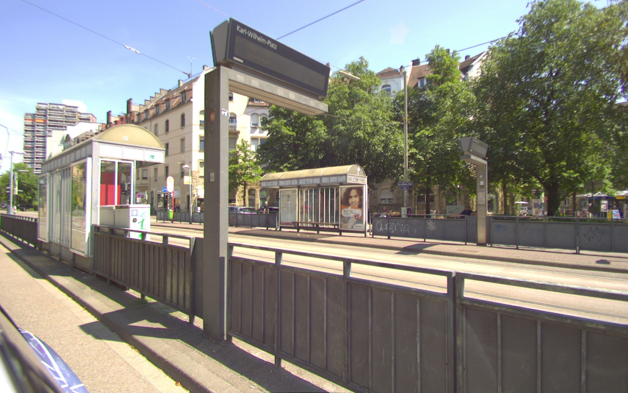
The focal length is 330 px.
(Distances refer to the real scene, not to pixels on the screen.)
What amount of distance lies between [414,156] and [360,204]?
17443mm

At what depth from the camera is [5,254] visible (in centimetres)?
1015

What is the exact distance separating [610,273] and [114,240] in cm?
979

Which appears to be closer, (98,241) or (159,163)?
(98,241)

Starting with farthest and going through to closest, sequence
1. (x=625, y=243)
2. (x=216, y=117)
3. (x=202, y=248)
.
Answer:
(x=202, y=248), (x=625, y=243), (x=216, y=117)

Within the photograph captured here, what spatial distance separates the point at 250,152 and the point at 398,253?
34.2 meters

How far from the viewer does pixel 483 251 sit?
937 cm

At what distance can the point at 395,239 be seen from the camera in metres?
12.6

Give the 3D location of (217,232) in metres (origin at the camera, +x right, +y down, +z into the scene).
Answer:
(-4.89, 1.91, 17.34)

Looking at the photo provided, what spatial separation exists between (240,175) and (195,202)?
693 cm

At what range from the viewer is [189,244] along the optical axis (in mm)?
12580

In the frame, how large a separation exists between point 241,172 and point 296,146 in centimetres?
1172

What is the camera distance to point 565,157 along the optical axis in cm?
1663

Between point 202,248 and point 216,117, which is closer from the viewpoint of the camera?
point 216,117

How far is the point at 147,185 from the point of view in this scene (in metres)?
52.9

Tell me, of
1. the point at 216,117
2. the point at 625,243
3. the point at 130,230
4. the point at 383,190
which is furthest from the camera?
the point at 383,190

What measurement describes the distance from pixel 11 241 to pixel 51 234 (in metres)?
6.71

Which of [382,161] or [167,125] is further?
[167,125]

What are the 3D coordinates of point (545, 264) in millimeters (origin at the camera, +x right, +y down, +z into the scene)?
(5602, 1584, 7741)

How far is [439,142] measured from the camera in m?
18.5

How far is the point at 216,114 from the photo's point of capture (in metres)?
3.34

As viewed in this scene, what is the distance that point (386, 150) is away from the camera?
22.6m

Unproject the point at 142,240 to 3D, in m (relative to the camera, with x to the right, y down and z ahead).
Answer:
(-2.29, 0.61, 4.49)
